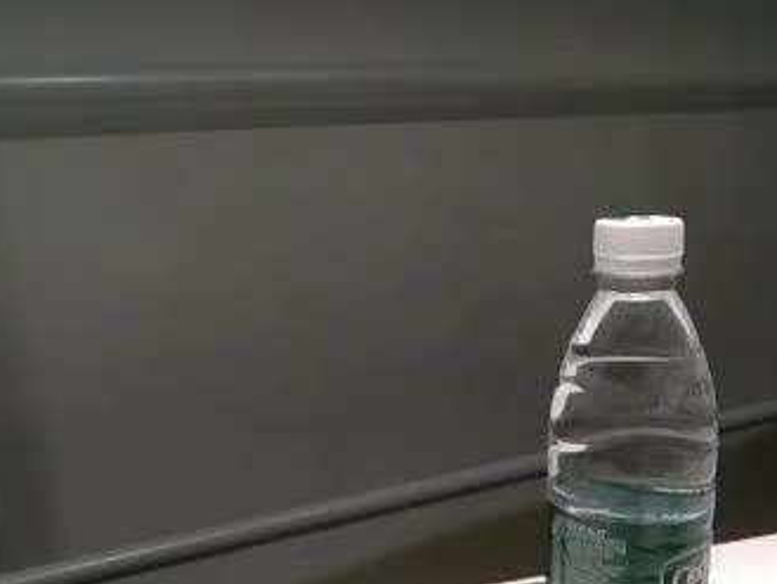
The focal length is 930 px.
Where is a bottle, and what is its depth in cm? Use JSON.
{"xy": [631, 462], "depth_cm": 32.8}
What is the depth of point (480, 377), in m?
1.041
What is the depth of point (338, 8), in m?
0.887
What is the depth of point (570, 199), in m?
1.039
